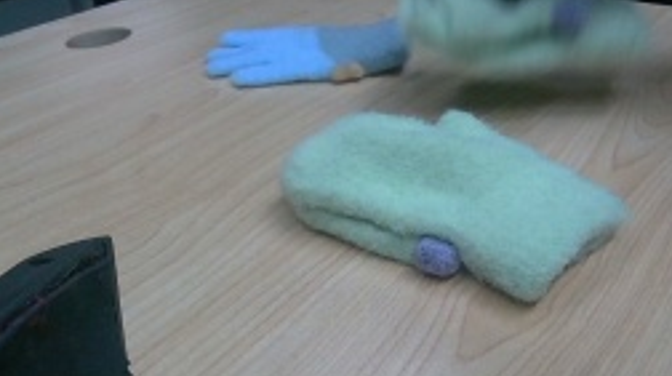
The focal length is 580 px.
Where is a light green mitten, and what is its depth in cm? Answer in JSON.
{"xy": [438, 196], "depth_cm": 20.1}
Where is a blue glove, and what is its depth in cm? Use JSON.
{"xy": [302, 52], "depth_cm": 35.6}
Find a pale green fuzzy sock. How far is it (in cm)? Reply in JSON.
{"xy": [505, 36], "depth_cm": 25.9}
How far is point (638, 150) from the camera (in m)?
0.254
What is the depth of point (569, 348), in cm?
16.7
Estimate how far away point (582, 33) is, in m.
0.258
